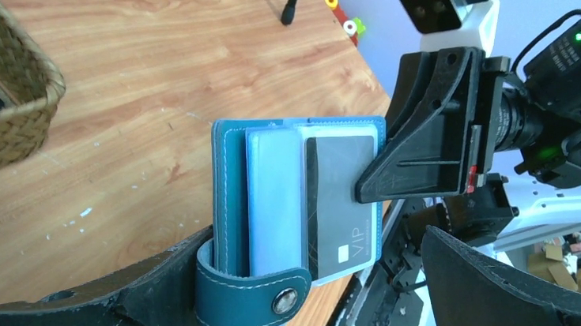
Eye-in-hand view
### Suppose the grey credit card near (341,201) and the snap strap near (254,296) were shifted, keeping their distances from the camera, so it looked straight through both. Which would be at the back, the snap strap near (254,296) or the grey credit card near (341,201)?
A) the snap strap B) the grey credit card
B)

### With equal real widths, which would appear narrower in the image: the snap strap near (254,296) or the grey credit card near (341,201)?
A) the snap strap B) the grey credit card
B)

